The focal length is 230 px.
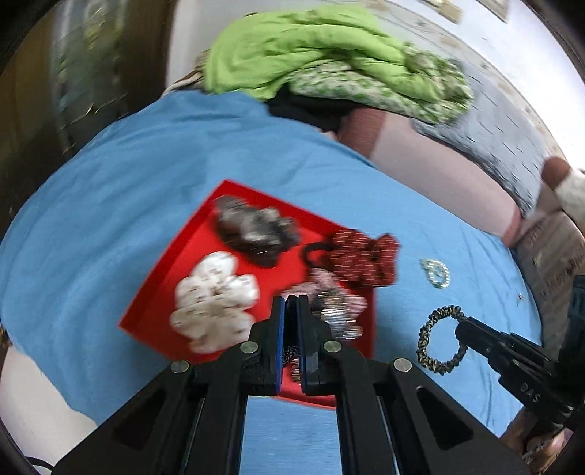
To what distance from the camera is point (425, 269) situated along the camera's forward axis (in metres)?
0.358

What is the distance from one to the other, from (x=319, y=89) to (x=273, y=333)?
25.03 inches

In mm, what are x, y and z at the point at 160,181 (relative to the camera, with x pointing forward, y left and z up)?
(300, 204, 98)

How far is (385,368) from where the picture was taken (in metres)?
0.067

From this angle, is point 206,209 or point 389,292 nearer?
point 206,209

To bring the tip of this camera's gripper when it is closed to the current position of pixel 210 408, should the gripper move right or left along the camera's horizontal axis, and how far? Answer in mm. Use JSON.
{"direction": "left", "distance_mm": 23}

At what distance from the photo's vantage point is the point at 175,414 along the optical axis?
0.045 meters

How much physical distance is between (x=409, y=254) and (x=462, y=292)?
0.157m

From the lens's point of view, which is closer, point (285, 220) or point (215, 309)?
point (215, 309)

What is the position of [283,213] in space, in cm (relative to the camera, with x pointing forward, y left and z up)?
(31.2, 1.0, 4.2)

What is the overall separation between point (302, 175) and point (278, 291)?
0.824 ft

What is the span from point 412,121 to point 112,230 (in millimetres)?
730

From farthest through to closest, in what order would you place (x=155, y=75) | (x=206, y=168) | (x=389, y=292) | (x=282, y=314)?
(x=155, y=75) → (x=206, y=168) → (x=389, y=292) → (x=282, y=314)

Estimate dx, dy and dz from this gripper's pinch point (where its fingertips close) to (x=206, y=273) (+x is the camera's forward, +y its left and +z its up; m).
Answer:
(0.069, 0.079, 0.006)

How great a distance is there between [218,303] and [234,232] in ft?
0.239

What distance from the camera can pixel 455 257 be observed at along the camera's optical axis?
0.418m

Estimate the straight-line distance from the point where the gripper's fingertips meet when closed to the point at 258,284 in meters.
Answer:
0.122

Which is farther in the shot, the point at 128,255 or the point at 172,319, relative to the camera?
the point at 128,255

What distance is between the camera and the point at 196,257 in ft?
0.791

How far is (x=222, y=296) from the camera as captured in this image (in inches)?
7.77

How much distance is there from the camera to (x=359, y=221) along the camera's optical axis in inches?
15.17

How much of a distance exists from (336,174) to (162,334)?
0.436 metres

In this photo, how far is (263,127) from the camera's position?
1.606ft

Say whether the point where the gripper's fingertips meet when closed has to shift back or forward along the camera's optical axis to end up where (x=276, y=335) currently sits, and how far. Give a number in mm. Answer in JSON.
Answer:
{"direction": "back", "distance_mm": 42}

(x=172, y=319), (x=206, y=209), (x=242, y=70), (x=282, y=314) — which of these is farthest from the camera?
(x=242, y=70)

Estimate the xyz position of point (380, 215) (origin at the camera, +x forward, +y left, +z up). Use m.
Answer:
(0.420, -0.180, 0.056)

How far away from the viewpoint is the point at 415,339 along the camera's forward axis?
0.851ft
